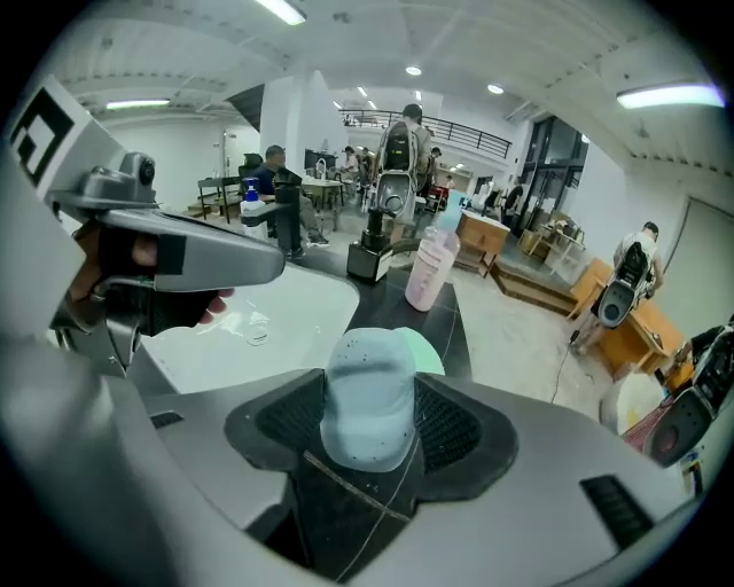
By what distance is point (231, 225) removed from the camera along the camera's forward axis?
2.542m

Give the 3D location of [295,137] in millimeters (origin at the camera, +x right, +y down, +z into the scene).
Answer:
(-1122, -2257, 1988)

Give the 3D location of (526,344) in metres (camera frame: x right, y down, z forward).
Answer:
(1.502, 0.547, 1.282)

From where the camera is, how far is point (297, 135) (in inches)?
78.31

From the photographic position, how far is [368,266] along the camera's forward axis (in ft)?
1.055

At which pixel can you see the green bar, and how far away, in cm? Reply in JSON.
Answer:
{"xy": [432, 351], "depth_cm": 19.8}

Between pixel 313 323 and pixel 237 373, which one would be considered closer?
pixel 237 373

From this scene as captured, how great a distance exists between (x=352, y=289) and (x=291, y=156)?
9.774 feet

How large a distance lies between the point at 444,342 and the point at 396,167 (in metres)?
1.670

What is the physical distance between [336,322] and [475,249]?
257.1 cm

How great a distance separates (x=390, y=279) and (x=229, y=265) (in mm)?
307

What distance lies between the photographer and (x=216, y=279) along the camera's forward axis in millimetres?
75

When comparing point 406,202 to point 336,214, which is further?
point 336,214

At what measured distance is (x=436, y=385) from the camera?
75mm

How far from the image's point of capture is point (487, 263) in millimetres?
2218

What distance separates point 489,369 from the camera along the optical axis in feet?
3.470

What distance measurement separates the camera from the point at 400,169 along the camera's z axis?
1398 millimetres

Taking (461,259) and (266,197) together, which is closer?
(266,197)
